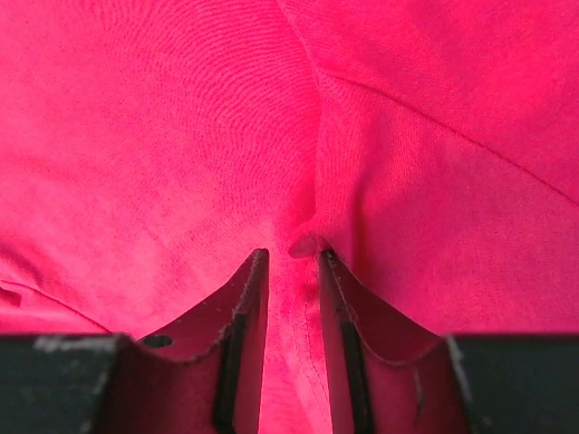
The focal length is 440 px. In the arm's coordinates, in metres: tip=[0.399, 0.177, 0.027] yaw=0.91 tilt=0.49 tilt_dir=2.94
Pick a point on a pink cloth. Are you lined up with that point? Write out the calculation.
Pink cloth: at (167, 103)
Where the gripper would land: (301, 240)
Offset right in the image ≈ -0.049 m
Offset up in the image ≈ 0.048 m
Image right, in the arm's axes = (cos(yaw), sin(yaw)) = (cos(0.91), sin(0.91)) = (0.614, 0.790)
Image up, in the arm's axes = (-sin(yaw), cos(yaw)) = (-0.790, 0.614)
Move = offset right × image right + offset up × image up = -0.049 × (0.614, 0.790) + 0.048 × (-0.790, 0.614) = (-0.068, -0.009) m
New position = tip + move = (0.399, 0.177) + (-0.068, -0.009) = (0.331, 0.168) m
Length of the move = √((-0.068)² + (-0.009)²) = 0.069 m
Lined up (within 0.02 m)? 0.069 ≥ 0.02, so no
